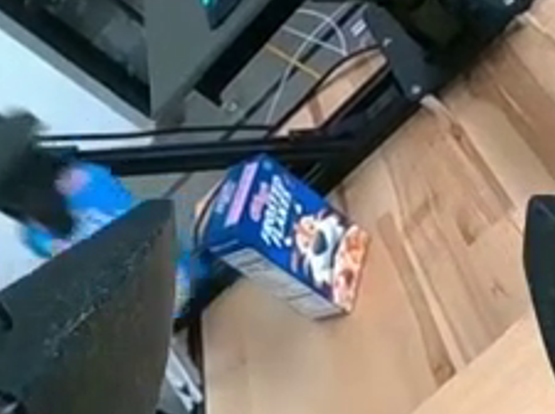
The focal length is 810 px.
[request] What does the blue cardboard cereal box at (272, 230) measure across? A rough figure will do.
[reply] My estimate is 8 centimetres.
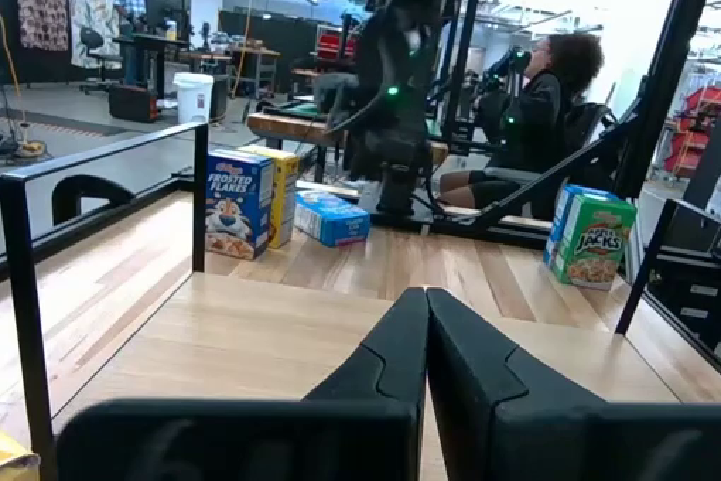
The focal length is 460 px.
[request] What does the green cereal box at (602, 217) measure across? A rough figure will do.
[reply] My estimate is 8 centimetres.
